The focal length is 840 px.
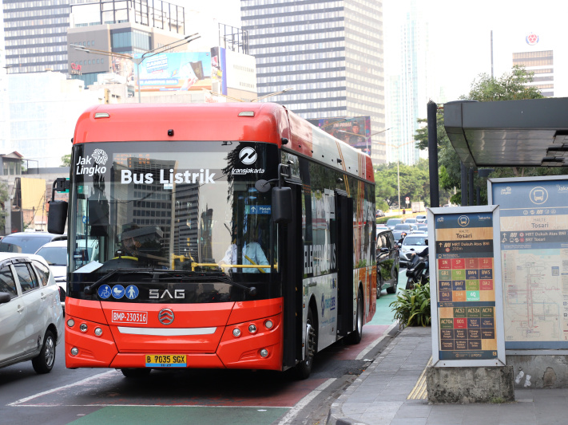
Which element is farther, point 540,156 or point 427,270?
point 427,270

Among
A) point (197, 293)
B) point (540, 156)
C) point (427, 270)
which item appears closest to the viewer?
point (197, 293)

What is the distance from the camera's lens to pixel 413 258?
21.7 meters

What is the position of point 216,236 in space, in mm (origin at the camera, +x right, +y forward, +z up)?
(-726, 9048, -259)

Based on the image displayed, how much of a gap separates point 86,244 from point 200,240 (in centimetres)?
129

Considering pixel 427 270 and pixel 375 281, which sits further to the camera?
pixel 427 270

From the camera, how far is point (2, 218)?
65.9m

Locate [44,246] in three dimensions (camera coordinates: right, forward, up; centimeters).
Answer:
(-657, 2287, -94)

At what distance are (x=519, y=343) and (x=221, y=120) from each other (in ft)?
13.3

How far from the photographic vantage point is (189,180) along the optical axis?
922 centimetres

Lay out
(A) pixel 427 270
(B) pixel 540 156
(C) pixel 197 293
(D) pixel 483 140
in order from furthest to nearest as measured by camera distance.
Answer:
(A) pixel 427 270 > (B) pixel 540 156 > (D) pixel 483 140 > (C) pixel 197 293

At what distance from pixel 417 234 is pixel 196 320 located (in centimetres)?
3188

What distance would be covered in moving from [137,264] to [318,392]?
2.69 meters

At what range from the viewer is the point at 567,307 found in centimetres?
871

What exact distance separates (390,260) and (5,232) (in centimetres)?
6052

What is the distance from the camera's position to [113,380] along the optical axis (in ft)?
36.2

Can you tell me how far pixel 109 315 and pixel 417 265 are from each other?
13.1 metres

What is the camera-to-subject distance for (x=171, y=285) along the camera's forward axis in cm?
904

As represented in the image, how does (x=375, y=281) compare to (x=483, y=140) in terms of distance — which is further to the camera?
(x=375, y=281)

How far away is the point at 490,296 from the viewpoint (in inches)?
321

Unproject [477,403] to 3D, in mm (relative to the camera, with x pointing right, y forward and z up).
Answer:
(1868, 8105, -1853)

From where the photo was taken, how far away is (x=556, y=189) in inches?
344

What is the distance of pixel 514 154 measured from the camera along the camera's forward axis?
1340 cm
